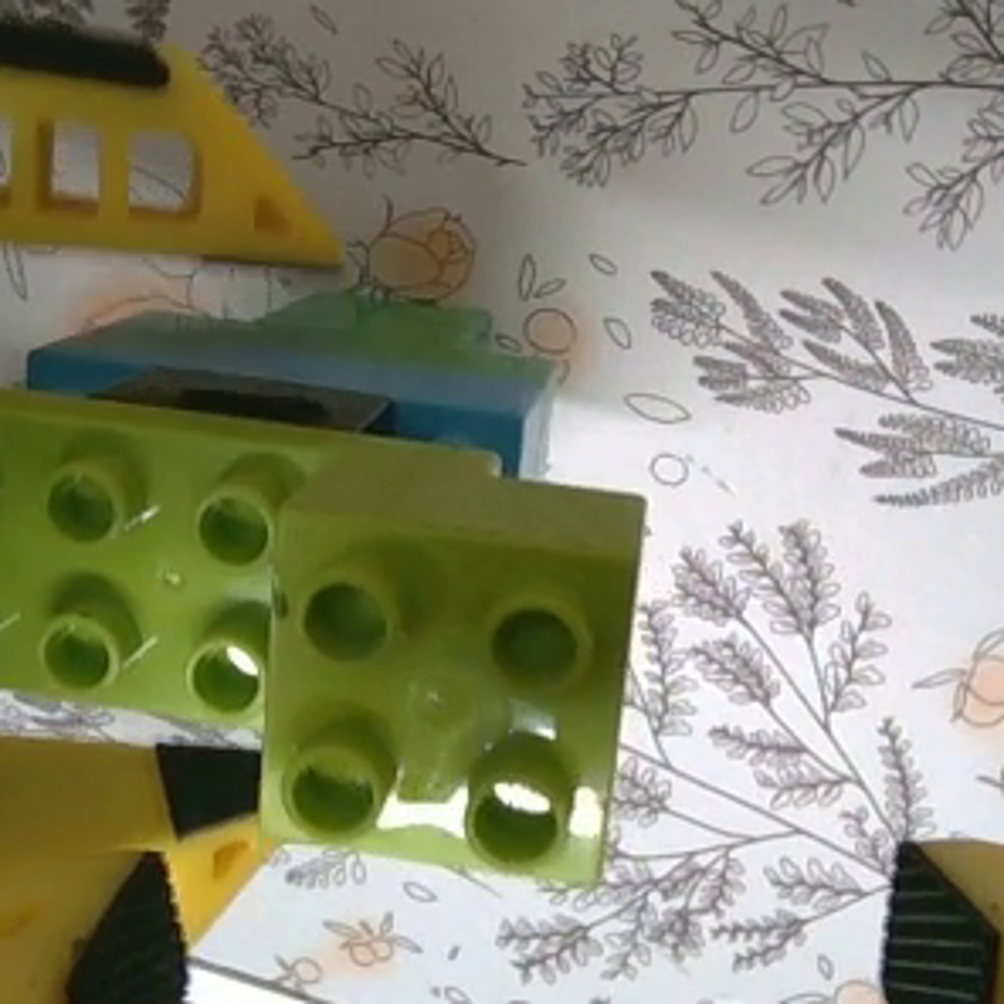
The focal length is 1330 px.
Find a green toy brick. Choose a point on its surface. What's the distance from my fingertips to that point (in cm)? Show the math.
Where the fingertips would meet: pixel (535, 907), depth: about 9.3 cm
Green toy brick: pixel (452, 608), depth: about 11.6 cm
Forward = object depth - fingertip depth = 11.6 - 9.3 = 2.3 cm
Right of the fingertips: about -0.7 cm
Down from the fingertips: about -1.8 cm
Distance = sqrt(forward^2 + right^2 + down^2) = sqrt(2.3^2 + (-0.7)^2 + (-1.8)^2) = 3.0 cm
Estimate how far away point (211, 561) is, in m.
0.135
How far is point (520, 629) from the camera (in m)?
0.118
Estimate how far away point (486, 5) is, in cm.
22.4
